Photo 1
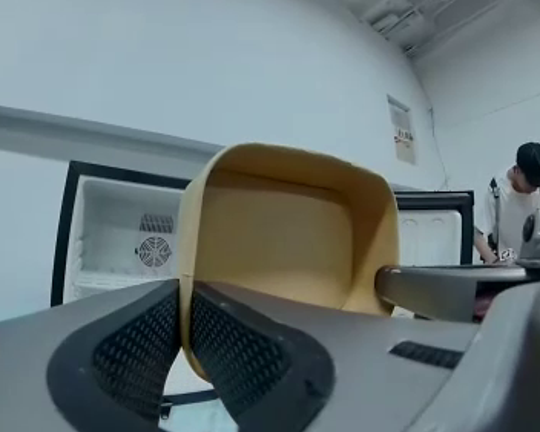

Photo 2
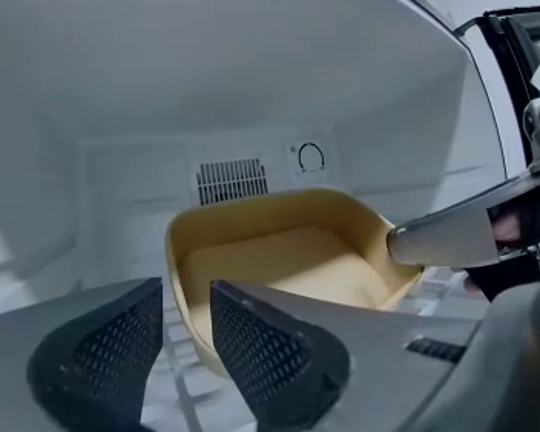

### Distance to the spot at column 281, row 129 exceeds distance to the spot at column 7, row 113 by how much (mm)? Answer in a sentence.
The range offset of the spot at column 281, row 129 beyond the spot at column 7, row 113 is 236 millimeters.

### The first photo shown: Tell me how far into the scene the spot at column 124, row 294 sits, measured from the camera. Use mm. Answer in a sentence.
Along the camera's viewing axis, the spot at column 124, row 294 is 84 millimeters out.

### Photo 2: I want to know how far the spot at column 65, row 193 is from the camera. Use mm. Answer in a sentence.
The range from the camera to the spot at column 65, row 193 is 138 millimeters.

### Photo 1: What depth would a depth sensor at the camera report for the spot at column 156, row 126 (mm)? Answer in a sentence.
The distance from the camera to the spot at column 156, row 126 is 801 millimeters.

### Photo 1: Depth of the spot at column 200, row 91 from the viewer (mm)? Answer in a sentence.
The distance between the lens and the spot at column 200, row 91 is 904 millimeters.

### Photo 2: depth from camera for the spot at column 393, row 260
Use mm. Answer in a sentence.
The depth of the spot at column 393, row 260 is 193 millimeters.

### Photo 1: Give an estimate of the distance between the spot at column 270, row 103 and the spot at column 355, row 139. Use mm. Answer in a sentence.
The distance from the spot at column 270, row 103 to the spot at column 355, row 139 is 656 millimeters.

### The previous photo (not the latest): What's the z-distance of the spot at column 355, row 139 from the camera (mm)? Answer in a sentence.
In camera coordinates, the spot at column 355, row 139 has a depth of 1485 millimeters.

